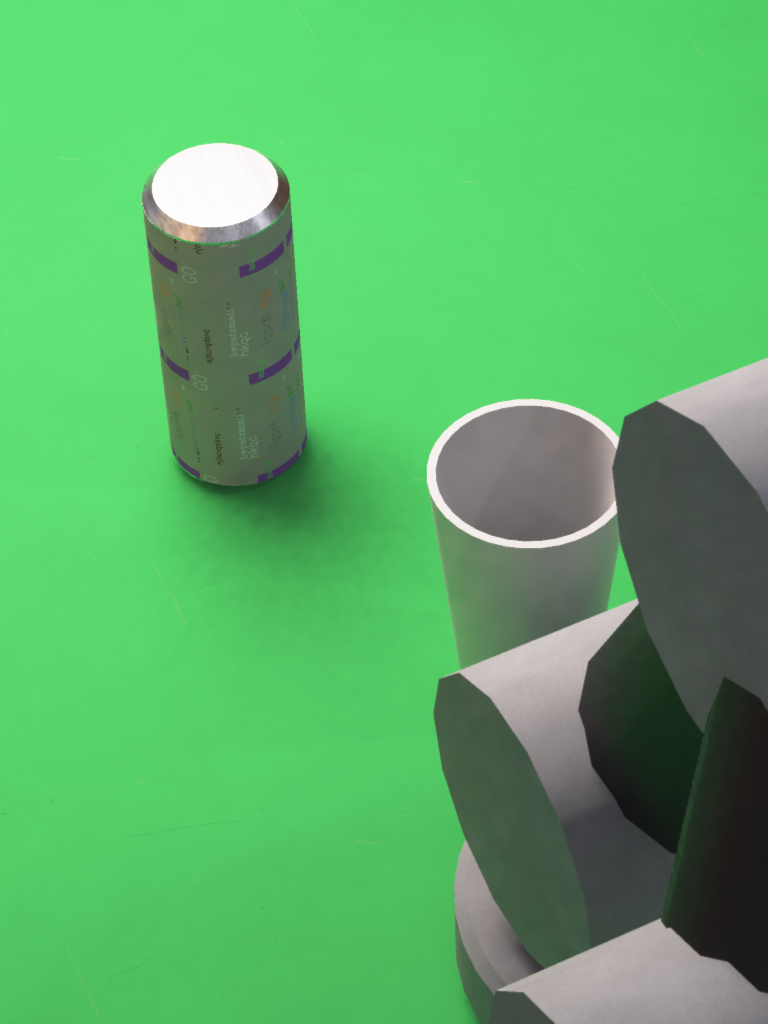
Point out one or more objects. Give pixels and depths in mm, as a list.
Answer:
- can (226, 313): 1104 mm

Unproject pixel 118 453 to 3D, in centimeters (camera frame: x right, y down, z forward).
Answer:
(-10.3, -2.3, 119.2)

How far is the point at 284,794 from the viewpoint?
1.077 metres

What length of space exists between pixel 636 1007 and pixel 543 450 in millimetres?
381

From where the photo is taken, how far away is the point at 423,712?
1.100m

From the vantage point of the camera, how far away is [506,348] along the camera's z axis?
1224 mm

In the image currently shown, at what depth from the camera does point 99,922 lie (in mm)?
1042

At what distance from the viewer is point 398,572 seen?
114.5 centimetres

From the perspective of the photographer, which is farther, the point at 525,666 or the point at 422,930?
the point at 422,930

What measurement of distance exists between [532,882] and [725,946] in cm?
22.2

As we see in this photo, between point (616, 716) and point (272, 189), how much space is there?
0.993ft

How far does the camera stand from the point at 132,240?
4.181ft

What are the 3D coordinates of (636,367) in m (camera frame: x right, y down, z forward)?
(0.100, -0.057, 1.215)

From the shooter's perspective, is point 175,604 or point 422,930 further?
point 175,604

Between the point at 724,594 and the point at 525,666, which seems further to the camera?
the point at 525,666

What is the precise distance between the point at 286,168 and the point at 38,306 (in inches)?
5.06

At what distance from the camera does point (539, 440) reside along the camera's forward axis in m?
1.063

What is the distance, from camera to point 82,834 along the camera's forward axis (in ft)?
3.502
